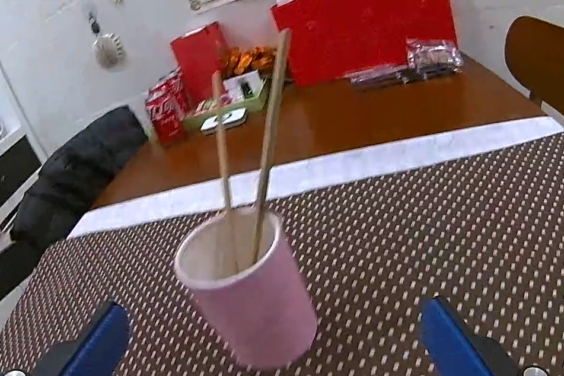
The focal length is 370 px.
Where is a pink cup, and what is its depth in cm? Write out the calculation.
Pixel: (261, 310)
Endpoints: (200, 311), (299, 271)
Apparent size = √((299 − 200)² + (311 − 271)²) = 107 px
Actual size ≈ 7.7 cm
Depth = focal length × actual size / apparent size = 370 × 7.7 / 107 = 26.6 cm
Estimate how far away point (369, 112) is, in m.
0.619
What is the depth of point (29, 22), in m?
0.972
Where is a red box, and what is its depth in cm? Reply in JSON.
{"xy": [199, 50], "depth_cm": 87.4}
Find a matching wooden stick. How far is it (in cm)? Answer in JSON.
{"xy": [265, 184], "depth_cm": 26.7}
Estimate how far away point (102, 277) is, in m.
0.454
